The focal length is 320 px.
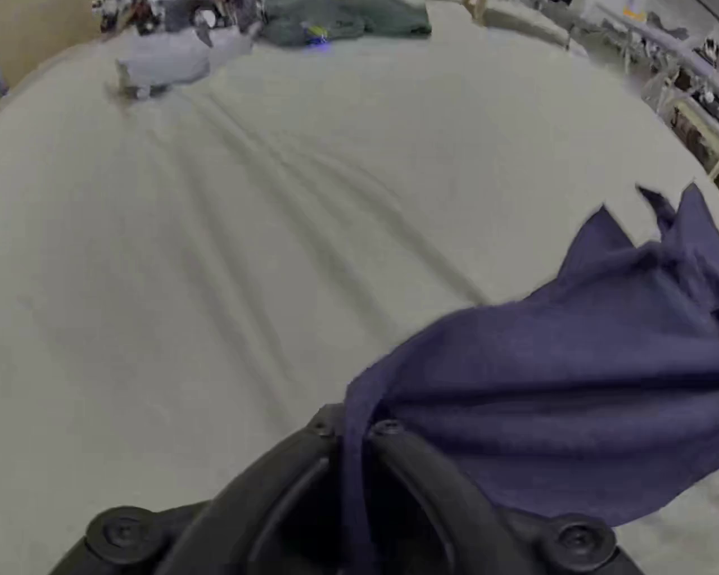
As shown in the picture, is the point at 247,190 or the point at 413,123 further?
the point at 413,123

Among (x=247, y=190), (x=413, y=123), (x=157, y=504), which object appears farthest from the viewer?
(x=413, y=123)

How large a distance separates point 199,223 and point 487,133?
0.337m

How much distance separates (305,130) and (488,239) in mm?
225

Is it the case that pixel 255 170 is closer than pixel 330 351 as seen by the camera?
No

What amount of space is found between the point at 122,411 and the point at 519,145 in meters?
0.460

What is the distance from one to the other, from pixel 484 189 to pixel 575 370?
0.183 meters

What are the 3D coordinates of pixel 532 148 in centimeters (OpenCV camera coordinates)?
(21.6, -17.1, 33.5)

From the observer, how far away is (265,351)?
183mm

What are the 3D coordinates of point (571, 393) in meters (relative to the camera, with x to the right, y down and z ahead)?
(0.132, 0.067, 0.165)

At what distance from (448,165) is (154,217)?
28.3 centimetres

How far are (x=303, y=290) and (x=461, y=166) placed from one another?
20.7cm

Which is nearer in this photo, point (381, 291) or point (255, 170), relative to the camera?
point (381, 291)

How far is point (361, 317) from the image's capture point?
19.8cm

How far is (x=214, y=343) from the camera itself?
0.183m

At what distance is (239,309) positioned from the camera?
0.197m

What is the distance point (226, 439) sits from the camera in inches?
6.04

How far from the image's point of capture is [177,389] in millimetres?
165

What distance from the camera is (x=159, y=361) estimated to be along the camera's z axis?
0.570 ft

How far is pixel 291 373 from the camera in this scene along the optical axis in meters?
0.177

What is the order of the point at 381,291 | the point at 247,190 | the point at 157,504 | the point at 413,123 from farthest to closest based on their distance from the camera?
the point at 413,123, the point at 247,190, the point at 381,291, the point at 157,504

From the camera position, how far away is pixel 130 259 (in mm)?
215

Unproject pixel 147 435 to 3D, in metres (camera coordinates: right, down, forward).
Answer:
(-0.123, 0.088, 0.148)
